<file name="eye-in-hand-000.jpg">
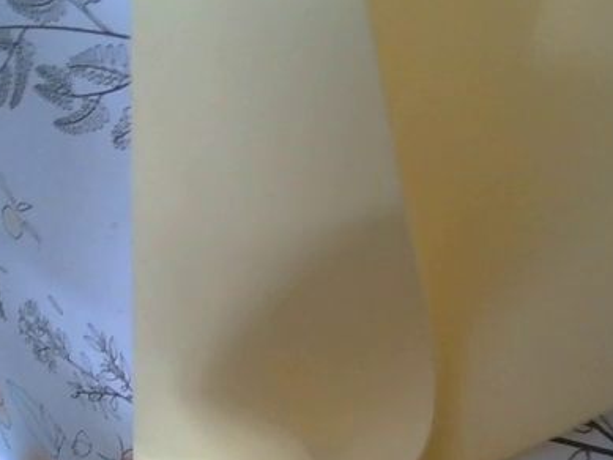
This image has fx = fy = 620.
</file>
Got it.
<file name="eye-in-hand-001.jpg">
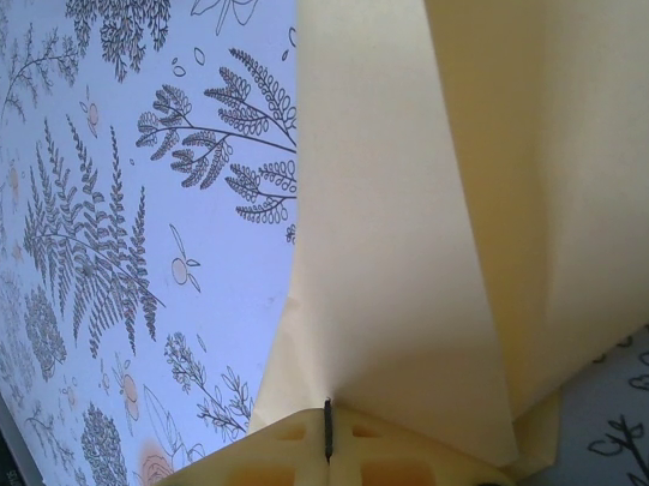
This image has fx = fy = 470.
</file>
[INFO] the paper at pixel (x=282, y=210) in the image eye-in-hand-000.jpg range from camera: 8.5 centimetres
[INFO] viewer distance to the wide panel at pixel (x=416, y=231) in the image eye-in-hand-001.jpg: 7.2 centimetres
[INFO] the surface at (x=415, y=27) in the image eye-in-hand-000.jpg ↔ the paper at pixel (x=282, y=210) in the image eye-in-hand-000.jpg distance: 3.0 centimetres
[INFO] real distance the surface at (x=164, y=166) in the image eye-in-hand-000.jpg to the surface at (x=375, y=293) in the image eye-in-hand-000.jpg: 4.2 centimetres
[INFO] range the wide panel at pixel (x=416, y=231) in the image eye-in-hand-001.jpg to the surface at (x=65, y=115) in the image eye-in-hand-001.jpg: 17.0 centimetres
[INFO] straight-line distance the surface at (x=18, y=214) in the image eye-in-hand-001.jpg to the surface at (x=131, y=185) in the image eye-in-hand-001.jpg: 15.2 centimetres
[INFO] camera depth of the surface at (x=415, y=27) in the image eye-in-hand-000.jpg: 6.7 centimetres
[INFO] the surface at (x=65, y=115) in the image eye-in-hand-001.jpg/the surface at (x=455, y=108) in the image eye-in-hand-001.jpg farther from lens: the surface at (x=65, y=115) in the image eye-in-hand-001.jpg
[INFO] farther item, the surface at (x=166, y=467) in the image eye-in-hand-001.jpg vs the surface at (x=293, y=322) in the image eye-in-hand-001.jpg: the surface at (x=166, y=467) in the image eye-in-hand-001.jpg
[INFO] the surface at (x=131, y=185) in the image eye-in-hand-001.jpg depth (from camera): 15.0 centimetres
